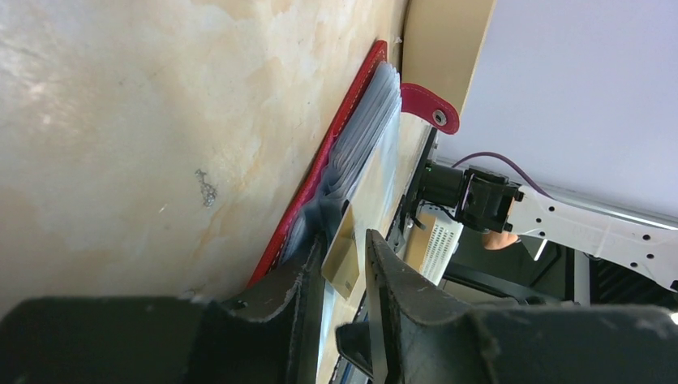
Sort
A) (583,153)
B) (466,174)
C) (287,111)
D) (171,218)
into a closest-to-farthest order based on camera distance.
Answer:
(171,218) → (287,111) → (466,174) → (583,153)

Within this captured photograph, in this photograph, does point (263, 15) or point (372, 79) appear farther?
point (372, 79)

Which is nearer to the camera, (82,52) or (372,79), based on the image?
(82,52)

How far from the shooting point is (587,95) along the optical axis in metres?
0.663

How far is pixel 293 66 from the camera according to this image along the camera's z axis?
0.311 ft

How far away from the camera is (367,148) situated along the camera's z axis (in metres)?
0.140

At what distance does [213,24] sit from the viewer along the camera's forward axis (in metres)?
0.063

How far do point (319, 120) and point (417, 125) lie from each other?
0.957 ft

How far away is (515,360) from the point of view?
33 millimetres

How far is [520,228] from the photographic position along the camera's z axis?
0.476 metres

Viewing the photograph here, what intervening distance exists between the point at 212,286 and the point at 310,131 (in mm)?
57

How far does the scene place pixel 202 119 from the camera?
0.068 m

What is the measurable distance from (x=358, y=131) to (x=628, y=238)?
1.458 ft

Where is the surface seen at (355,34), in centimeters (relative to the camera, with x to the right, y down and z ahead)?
(0.6, -5.9, 13.1)

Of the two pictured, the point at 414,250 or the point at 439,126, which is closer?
the point at 439,126

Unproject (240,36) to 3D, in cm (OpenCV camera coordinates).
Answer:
(-2.0, -3.2, 7.1)

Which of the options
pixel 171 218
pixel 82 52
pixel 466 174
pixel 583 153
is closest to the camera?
pixel 82 52

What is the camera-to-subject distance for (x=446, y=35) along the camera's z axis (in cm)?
18.5

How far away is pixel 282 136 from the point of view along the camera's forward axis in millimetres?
101

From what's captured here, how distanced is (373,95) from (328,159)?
3.7 centimetres

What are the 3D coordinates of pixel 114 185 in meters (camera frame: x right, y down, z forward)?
(-0.035, -0.001, 0.054)

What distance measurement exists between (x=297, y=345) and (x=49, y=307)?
70 millimetres
